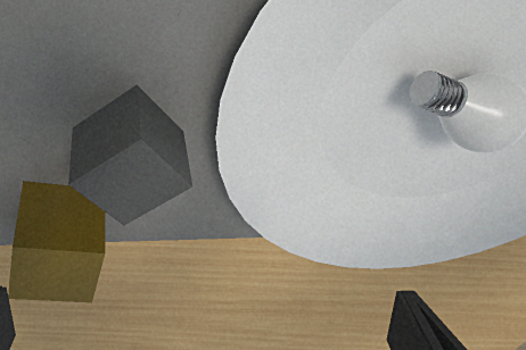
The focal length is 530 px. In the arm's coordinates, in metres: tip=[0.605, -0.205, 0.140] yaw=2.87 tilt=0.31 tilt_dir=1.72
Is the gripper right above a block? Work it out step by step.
Block: pixel (129, 157)
Going straight down, the gripper lands at: (160, 41)
Error right in the picture ≈ -0.017 m
Error up in the picture ≈ -0.029 m
Picture right, in the arm's axes = (cos(yaw), sin(yaw)) = (cos(2.87), sin(2.87)) = (-0.963, 0.268)
Picture up, in the arm's axes = (-sin(yaw), cos(yaw)) = (-0.268, -0.963)
Move = error right · picture right + error up · picture up = -0.017 · (-0.963, 0.268) + (-0.029) · (-0.268, -0.963) = (0.024, 0.023) m
Target = tip + move = (0.605, -0.205) + (0.024, 0.023) = (0.629, -0.182) m
Length of the move = √(0.024² + 0.023²) = 0.033 m
Lined up (within 0.02 m)? 0.033 ≥ 0.02, so no
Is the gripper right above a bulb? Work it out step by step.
Bulb: pixel (475, 108)
Going straight down, the gripper lands at: (160, 41)
Error right in the picture ≈ 0.132 m
Error up in the picture ≈ -0.024 m
Picture right, in the arm's axes = (cos(yaw), sin(yaw)) = (cos(2.87), sin(2.87)) = (-0.963, 0.268)
Picture up, in the arm's axes = (-sin(yaw), cos(yaw)) = (-0.268, -0.963)
Move = error right · picture right + error up · picture up = 0.132 · (-0.963, 0.268) + (-0.024) · (-0.268, -0.963) = (-0.121, 0.058) m
Target = tip + move = (0.605, -0.205) + (-0.121, 0.058) = (0.484, -0.147) m
Length of the move = √((-0.121)² + 0.058²) = 0.134 m
Lined up (within 0.02 m)? 0.134 ≥ 0.02, so no
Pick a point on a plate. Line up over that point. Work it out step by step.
Plate: pixel (353, 119)
Going straight down, the gripper lands at: (160, 41)
Error right in the picture ≈ 0.093 m
Error up in the picture ≈ -0.050 m
Picture right, in the arm's axes = (cos(yaw), sin(yaw)) = (cos(2.87), sin(2.87)) = (-0.963, 0.268)
Picture up, in the arm's axes = (-sin(yaw), cos(yaw)) = (-0.268, -0.963)
Move = error right · picture right + error up · picture up = 0.093 · (-0.963, 0.268) + (-0.050) · (-0.268, -0.963) = (-0.076, 0.073) m
Target = tip + move = (0.605, -0.205) + (-0.076, 0.073) = (0.529, -0.132) m
Length of the move = √((-0.076)² + 0.073²) = 0.105 m
Lined up before the move (within 0.02 m)? 0.105 ≥ 0.02, so no
